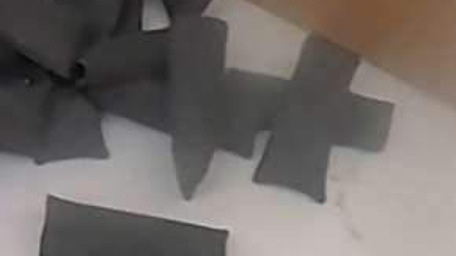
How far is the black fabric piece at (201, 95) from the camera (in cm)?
54.2
